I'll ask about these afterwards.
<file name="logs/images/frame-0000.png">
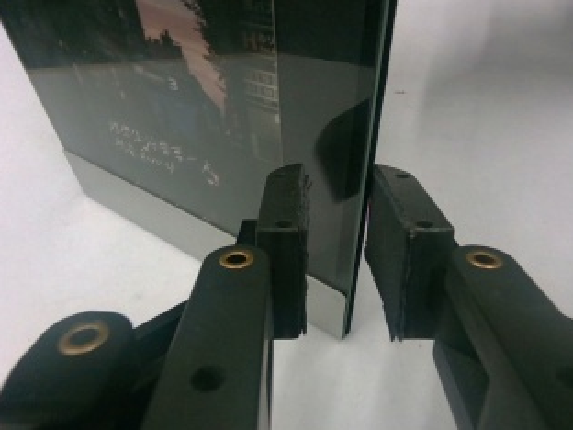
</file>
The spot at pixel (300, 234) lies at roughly 8.1 centimetres from the camera.
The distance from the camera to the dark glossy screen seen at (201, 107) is 12.8 centimetres.
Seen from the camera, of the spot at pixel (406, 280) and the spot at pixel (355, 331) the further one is the spot at pixel (355, 331).
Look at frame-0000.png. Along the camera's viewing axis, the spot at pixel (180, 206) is 17.0 centimetres out.
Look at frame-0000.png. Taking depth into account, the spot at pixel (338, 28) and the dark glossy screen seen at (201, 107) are 6.2 centimetres apart.
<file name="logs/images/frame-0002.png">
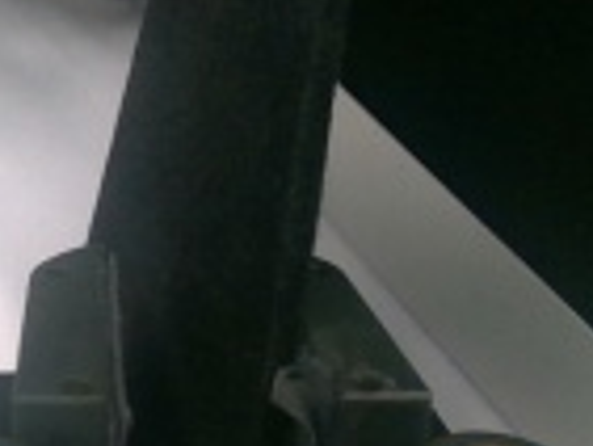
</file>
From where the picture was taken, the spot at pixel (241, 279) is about 8.7 centimetres away.
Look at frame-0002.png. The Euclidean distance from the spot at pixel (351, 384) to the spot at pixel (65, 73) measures 14.6 centimetres.
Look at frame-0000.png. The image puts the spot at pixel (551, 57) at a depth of 22.5 centimetres.
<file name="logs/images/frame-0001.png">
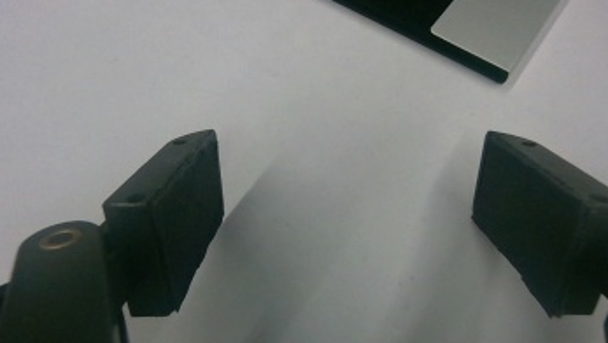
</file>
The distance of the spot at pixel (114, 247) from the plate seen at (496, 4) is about 14.4 centimetres.
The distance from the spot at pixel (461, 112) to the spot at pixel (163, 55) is 10.4 centimetres.
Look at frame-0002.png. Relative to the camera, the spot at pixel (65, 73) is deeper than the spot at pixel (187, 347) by 11.2 centimetres.
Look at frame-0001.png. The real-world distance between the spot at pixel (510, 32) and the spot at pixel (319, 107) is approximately 7.3 centimetres.
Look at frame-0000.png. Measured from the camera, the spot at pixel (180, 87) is 13.0 centimetres away.
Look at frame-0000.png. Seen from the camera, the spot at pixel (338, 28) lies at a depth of 7.8 centimetres.
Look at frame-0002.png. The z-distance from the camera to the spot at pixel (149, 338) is 9.8 centimetres.
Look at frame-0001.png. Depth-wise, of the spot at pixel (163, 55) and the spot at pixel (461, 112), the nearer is the spot at pixel (461, 112).
